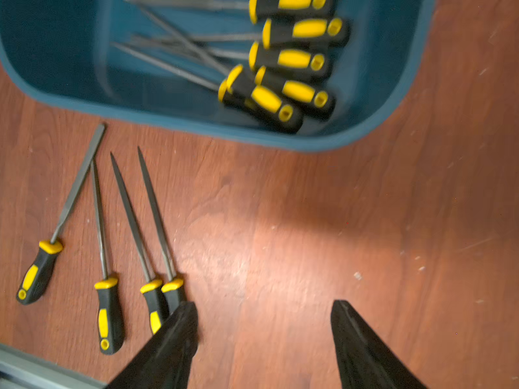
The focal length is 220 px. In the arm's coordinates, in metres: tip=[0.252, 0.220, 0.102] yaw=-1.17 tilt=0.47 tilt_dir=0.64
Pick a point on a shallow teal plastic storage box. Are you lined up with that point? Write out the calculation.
Shallow teal plastic storage box: pixel (60, 61)
Where the gripper would land: (281, 255)
Gap right in the picture: about -0.167 m
Gap up in the picture: about 0.140 m
Picture right, in the arm's axes = (cos(yaw), sin(yaw)) = (cos(-1.17), sin(-1.17)) = (0.390, -0.921)
Picture up, in the arm's axes = (-sin(yaw), cos(yaw)) = (0.921, 0.390)
Move = gap right * picture right + gap up * picture up = -0.167 * (0.390, -0.921) + 0.140 * (0.921, 0.390) = (0.064, 0.208) m
Target = tip + move = (0.252, 0.220) + (0.064, 0.208) = (0.316, 0.428) m
Distance to move = sqrt(0.064^2 + 0.208^2) = 0.218 m
Lined up (within 0.02 m)? 0.218 >= 0.02, so no
